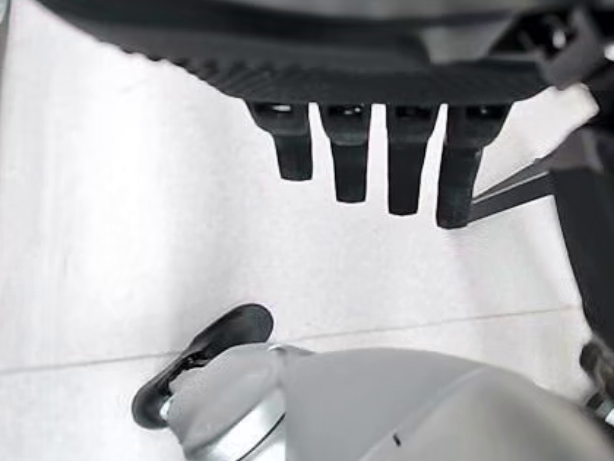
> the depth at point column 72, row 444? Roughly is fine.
About 0.51 meters
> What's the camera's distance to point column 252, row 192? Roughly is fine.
About 0.60 meters
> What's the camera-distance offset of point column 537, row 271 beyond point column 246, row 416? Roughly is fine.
About 0.44 meters
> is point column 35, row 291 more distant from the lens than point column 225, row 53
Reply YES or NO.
YES
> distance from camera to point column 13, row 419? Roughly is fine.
About 0.51 meters
